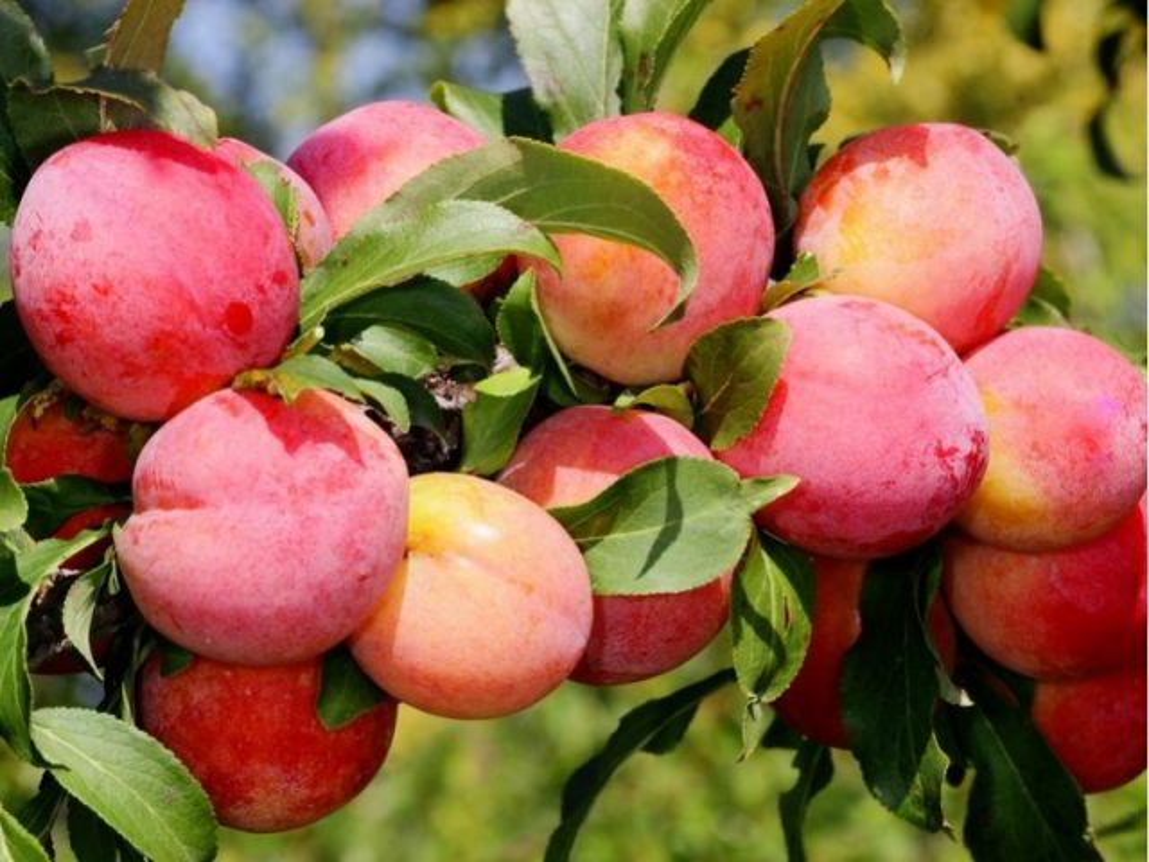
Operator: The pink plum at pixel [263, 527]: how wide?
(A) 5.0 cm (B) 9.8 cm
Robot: (A) 5.0 cm
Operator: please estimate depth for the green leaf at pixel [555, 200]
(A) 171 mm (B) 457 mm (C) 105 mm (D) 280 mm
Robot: (B) 457 mm
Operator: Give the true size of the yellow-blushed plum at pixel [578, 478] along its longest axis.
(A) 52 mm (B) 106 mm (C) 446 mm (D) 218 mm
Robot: (A) 52 mm
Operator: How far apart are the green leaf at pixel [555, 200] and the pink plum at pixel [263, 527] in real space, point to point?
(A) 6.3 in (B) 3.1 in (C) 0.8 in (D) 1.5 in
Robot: (B) 3.1 in
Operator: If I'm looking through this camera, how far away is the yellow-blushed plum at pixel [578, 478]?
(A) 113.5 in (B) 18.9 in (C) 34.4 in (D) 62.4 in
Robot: (B) 18.9 in
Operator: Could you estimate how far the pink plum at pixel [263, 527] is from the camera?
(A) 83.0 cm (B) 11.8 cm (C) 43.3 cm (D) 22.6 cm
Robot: (C) 43.3 cm
